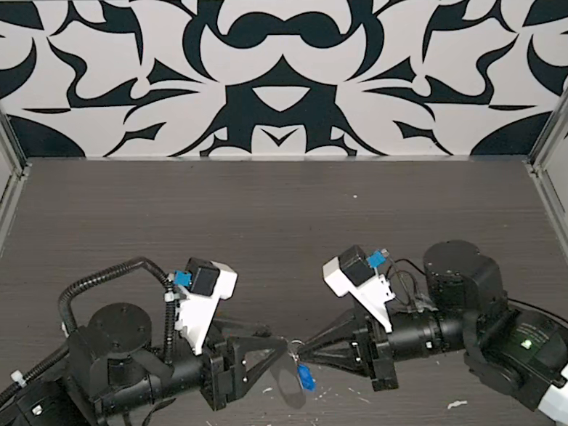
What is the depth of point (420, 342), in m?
0.581
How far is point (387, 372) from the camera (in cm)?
57.3
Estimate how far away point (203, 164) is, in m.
1.262
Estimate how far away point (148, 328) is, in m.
0.497
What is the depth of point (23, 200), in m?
1.210
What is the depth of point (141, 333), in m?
0.492
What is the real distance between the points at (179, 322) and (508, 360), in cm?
32.0
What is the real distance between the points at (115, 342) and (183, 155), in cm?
82.9
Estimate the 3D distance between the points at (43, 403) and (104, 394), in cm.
5.9
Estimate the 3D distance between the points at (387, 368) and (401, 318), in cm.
5.8
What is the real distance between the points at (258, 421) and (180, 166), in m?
0.600
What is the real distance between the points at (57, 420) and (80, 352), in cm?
7.5
